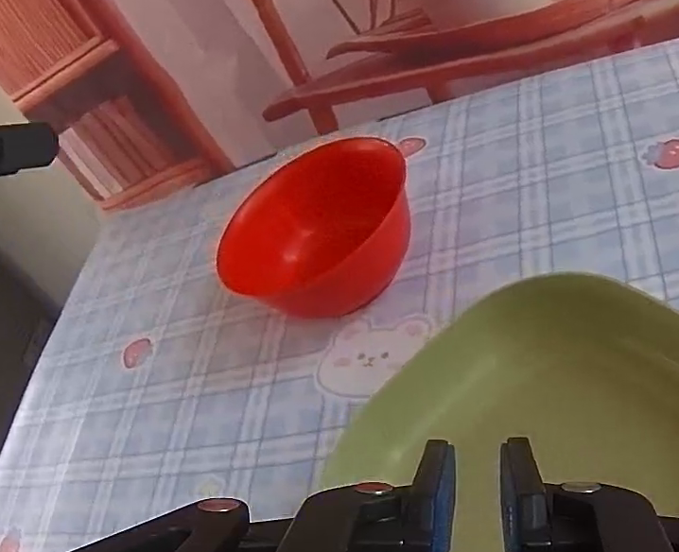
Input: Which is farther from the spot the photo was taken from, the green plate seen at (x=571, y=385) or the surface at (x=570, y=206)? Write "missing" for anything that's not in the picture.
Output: surface at (x=570, y=206)
